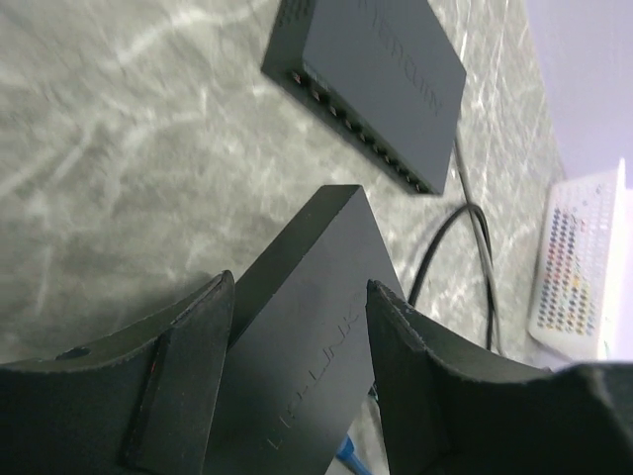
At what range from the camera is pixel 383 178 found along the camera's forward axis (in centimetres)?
25.8

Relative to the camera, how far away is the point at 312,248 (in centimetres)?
17.2

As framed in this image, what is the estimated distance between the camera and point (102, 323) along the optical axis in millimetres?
129

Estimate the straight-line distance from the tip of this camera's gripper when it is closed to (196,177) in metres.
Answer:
0.059

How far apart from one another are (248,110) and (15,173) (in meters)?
0.091

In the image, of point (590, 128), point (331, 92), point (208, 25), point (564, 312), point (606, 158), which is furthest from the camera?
point (606, 158)

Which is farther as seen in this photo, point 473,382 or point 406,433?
point 406,433

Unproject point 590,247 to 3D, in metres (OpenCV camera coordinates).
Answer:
(0.432, 0.012, 0.600)

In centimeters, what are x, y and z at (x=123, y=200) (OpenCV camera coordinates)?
(-6.5, -1.3, 13.1)

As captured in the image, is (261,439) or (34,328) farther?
(261,439)

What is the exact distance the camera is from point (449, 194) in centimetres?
34.6

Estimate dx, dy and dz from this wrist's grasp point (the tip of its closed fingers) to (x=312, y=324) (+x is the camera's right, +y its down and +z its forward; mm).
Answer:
(5, 20, 25)

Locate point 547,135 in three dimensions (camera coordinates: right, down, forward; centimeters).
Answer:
(39.5, -17.8, 65.2)

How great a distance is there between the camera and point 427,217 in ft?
1.035

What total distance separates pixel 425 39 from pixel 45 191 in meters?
0.219

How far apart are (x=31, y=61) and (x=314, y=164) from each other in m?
0.125

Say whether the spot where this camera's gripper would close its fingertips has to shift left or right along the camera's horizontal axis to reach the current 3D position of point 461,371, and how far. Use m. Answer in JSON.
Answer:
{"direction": "right", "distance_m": 0.030}

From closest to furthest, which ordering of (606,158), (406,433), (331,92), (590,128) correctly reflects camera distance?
(406,433) → (331,92) → (590,128) → (606,158)

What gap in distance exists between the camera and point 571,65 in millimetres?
553

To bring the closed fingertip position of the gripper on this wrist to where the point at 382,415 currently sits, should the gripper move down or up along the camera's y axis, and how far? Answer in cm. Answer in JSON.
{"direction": "down", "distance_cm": 3.6}

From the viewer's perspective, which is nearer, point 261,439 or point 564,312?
point 261,439

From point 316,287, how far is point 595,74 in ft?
2.013

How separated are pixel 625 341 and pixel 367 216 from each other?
0.801 meters

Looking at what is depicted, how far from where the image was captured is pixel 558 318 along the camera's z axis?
0.605m

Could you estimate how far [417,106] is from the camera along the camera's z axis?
0.764ft

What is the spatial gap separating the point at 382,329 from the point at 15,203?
0.368 feet

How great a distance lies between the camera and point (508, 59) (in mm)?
451
